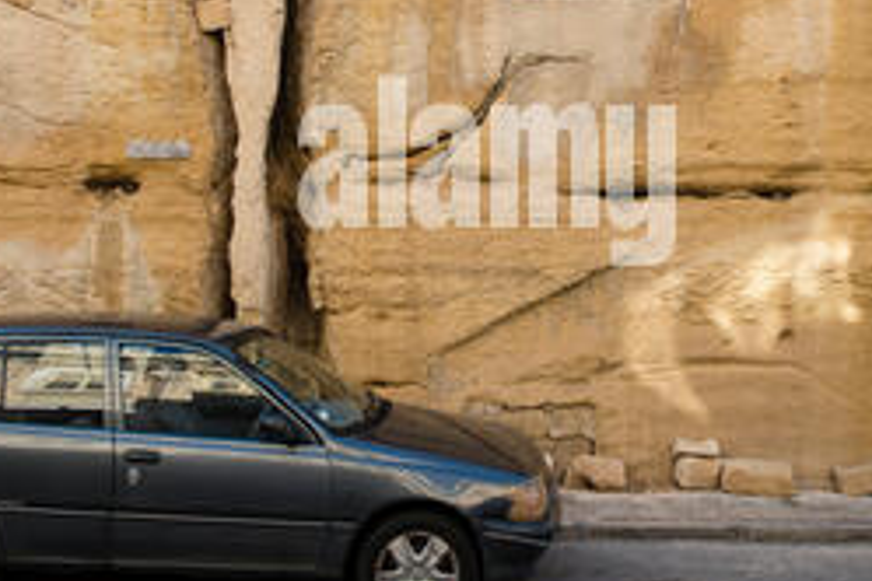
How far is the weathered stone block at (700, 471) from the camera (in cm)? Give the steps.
Opposite edges: (672, 473), (721, 473)
Real span: about 35.1 cm
Span in the image = 721 - 672 = 49 px
Focal length: about 1260 px
Depth = focal length * real span / span in the image = 1260 * 35.1 / 49 = 902.6 cm
